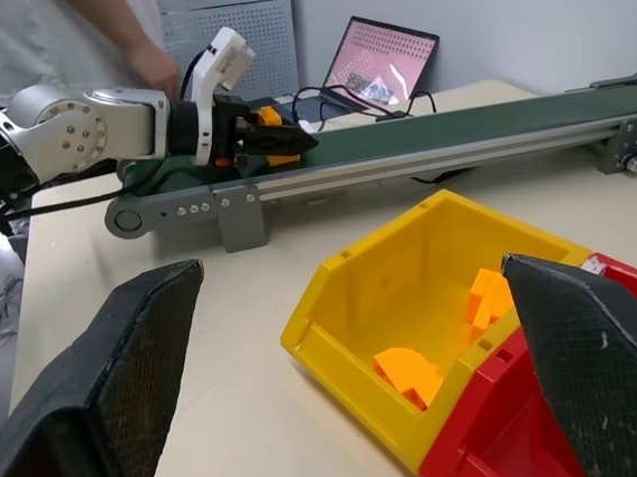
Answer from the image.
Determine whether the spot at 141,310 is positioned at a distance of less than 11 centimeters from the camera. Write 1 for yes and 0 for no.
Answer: 1
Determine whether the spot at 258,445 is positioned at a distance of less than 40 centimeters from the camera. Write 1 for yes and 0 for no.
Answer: 1
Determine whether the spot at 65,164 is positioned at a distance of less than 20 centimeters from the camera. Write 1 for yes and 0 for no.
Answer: 0
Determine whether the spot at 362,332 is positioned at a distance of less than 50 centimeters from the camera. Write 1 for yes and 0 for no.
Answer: 1
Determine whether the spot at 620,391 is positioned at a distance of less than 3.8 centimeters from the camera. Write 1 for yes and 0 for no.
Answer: 0
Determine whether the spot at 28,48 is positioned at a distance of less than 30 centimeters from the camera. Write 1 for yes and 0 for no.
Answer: 0
